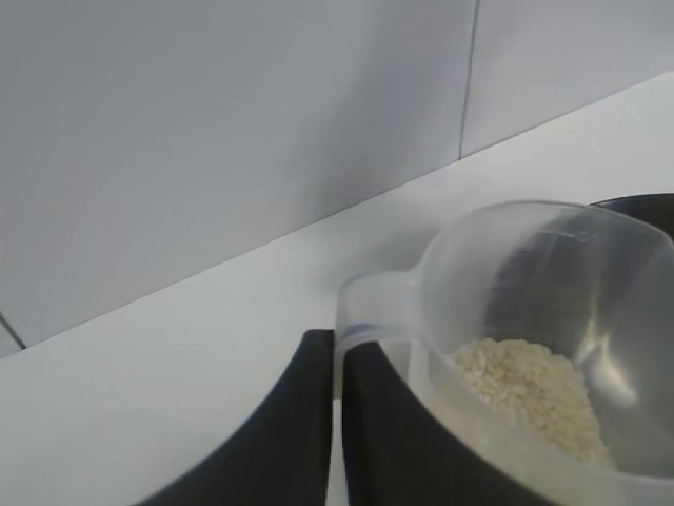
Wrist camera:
Operator: What distance separates the surface at <20, 357> from the surface at <149, 75>?
Robot: Approximately 219 millimeters.
Operator: Estimate the camera's range to the surface at <20, 357>.
Robot: Approximately 386 millimeters.
Operator: Estimate depth: the surface at <407, 157>.
Robot: Approximately 491 millimeters.
Operator: Is the surface at <217, 472> in excess of 30 millimeters from the lens? True or false?
Robot: True.
Operator: Work out how far the surface at <149, 75> is from the camera's viewpoint.
Robot: Approximately 337 millimeters.
Operator: In three-dimensional space, how far apart are the surface at <217, 472> and the surface at <374, 118>?
Robot: Approximately 407 millimeters.
